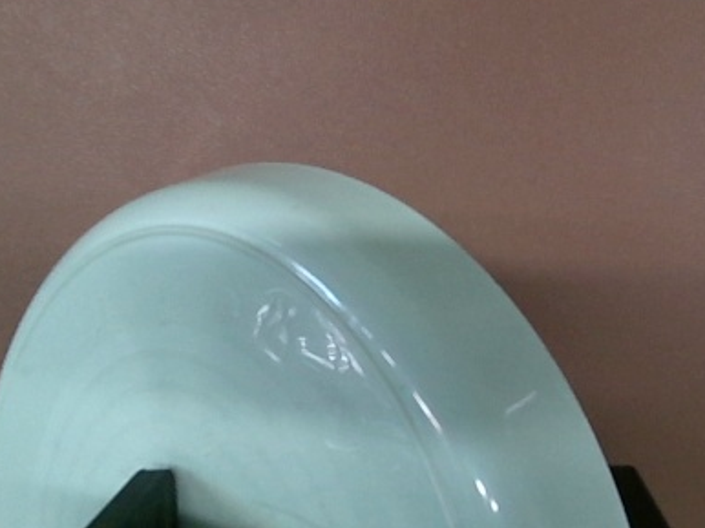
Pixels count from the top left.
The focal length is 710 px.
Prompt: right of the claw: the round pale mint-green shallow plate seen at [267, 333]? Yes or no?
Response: No.

